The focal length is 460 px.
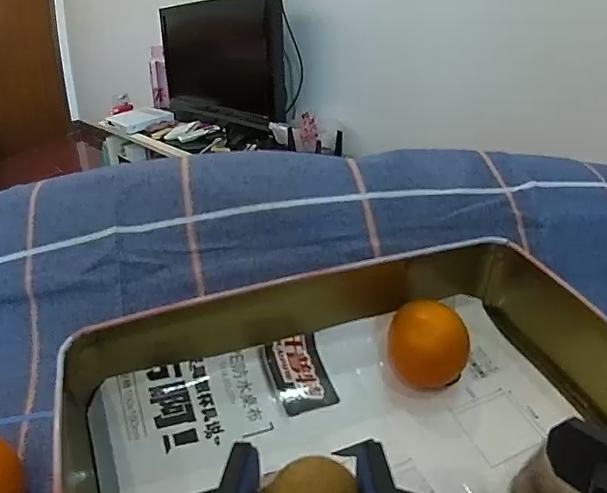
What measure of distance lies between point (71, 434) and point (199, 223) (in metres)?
0.127

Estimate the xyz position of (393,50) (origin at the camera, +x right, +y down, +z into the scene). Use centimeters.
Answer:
(24.7, -56.8, 120.2)

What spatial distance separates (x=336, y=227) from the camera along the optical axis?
0.757 feet

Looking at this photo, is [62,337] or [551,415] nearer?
[551,415]

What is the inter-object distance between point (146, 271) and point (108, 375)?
0.063 m

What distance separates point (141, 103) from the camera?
255.0cm

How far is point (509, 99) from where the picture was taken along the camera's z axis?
990 millimetres

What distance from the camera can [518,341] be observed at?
206mm

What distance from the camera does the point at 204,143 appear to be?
60.76 inches

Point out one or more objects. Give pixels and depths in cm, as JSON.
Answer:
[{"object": "bed", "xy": [245, 221], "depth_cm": 22.8}, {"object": "orange", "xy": [428, 345], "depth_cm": 17.0}]

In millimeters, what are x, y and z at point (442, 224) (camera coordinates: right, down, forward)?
(73, -13, 236)

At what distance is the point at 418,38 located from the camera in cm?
112.7

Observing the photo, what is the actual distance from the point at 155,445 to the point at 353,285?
0.104 metres

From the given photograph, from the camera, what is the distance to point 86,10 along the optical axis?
2.858 metres

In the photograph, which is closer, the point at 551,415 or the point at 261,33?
the point at 551,415

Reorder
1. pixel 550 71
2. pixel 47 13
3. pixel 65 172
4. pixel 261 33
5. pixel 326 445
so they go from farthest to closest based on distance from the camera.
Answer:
pixel 47 13 > pixel 65 172 > pixel 261 33 > pixel 550 71 > pixel 326 445

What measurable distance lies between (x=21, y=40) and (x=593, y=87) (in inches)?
161.76

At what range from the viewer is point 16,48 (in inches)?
123.49
